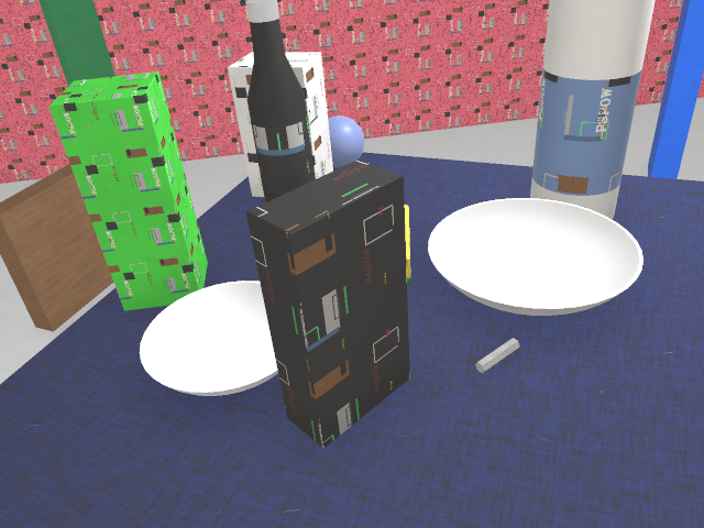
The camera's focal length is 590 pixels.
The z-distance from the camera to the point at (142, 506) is 376 mm.
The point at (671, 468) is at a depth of 369 mm.
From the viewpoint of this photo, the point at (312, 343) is 353 mm away.
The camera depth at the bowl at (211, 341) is 500 mm.
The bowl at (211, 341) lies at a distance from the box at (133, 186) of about 144 mm.
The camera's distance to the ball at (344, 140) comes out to 740 mm.
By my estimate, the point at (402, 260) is 387 mm from the camera.
